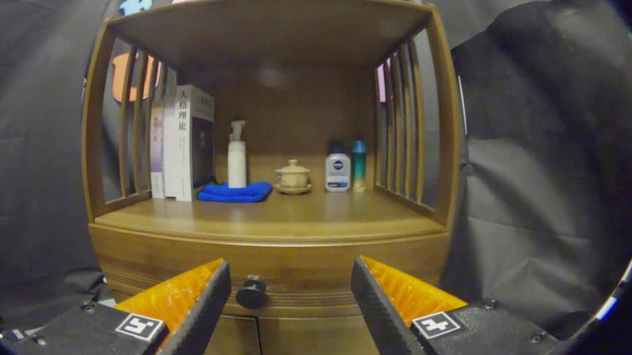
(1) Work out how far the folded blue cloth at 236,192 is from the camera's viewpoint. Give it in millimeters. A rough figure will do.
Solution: 497
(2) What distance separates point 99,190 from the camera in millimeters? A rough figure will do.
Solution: 306
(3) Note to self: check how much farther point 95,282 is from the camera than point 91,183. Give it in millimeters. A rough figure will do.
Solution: 557
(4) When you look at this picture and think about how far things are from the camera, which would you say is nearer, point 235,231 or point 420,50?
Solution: point 235,231
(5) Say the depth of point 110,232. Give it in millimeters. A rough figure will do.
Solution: 279
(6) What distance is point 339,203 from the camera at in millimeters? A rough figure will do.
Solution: 506
